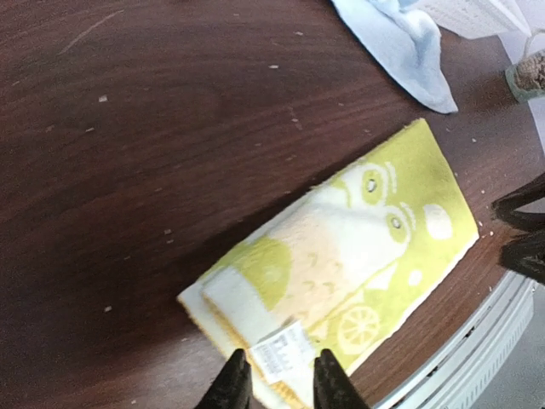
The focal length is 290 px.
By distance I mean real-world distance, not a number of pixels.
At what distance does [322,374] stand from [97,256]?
133 millimetres

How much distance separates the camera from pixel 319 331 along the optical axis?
16.7cm

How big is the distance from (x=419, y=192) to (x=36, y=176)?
274mm

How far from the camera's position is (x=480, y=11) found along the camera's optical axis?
0.737 ft

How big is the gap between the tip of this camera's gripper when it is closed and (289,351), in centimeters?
6.6

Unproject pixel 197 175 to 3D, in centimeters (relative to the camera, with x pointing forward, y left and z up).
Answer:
(16.5, 4.9, 2.3)

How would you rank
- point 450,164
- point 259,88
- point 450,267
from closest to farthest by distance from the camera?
point 259,88 → point 450,267 → point 450,164

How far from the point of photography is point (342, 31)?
8.90 inches

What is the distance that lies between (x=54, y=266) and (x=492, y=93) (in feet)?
1.845

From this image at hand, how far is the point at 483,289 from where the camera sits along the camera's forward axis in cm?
27.1

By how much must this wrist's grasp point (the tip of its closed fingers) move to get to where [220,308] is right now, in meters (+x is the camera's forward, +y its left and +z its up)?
(0.052, 0.033, 0.002)

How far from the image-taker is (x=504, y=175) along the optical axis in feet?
1.052

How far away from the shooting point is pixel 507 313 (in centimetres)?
29.4

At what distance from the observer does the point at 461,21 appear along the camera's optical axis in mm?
267

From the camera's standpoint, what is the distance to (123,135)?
0.491 ft

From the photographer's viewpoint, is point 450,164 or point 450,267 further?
point 450,164

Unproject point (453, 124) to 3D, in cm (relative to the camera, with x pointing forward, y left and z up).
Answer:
(27.6, -19.8, 10.0)

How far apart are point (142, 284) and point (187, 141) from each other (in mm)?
88

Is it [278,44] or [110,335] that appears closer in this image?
[110,335]

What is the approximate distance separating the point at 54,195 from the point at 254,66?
15.7cm

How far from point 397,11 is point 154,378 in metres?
0.365

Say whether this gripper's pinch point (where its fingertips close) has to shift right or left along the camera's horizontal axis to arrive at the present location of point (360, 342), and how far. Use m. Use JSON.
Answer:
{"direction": "right", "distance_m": 0.054}

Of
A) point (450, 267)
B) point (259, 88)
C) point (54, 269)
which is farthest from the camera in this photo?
point (450, 267)

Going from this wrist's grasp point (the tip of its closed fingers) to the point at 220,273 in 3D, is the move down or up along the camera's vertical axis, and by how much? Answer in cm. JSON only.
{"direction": "up", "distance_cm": 2.1}

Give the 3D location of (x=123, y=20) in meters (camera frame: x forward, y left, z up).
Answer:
(0.152, 0.112, 0.137)

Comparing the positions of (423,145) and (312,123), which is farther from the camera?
(423,145)

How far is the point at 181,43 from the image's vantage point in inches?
6.62
